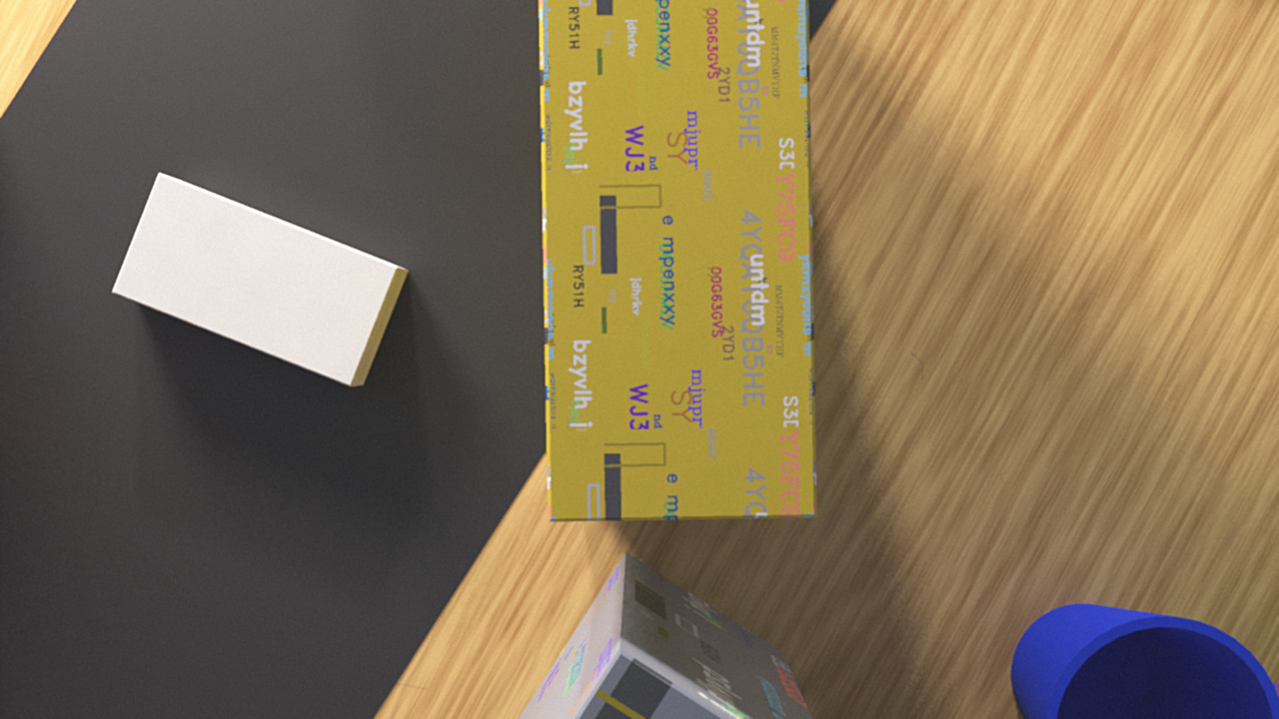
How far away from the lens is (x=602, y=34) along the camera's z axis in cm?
48.0

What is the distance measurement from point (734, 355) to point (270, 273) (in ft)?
0.734

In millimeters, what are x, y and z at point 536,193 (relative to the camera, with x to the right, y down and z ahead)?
(-34, -54, 685)

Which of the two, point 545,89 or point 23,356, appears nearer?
point 545,89

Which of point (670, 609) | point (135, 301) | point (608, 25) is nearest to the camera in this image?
point (608, 25)

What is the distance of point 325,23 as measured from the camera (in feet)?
2.244

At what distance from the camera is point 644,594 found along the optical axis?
0.601 meters

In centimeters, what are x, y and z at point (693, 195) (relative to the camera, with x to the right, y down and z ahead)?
(1.3, -3.8, 48.0)

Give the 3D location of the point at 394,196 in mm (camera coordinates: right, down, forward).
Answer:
(-80, -54, 685)

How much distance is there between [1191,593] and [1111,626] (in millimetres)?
116

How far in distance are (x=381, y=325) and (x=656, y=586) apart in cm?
12.3

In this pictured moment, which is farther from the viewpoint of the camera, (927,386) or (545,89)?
(927,386)

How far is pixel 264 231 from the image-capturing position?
654 millimetres

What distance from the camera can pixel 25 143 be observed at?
684 millimetres

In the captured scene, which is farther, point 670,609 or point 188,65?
point 188,65

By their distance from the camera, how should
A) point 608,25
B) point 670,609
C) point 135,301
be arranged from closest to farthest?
1. point 608,25
2. point 670,609
3. point 135,301

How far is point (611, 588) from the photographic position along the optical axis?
25.14 inches

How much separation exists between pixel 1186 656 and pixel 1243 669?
0.161 ft

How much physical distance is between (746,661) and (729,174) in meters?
0.175

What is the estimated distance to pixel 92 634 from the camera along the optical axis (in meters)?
0.686

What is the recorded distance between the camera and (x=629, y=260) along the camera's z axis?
0.480m

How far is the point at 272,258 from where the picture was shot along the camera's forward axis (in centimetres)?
65.5

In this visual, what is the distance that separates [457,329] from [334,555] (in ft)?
0.278
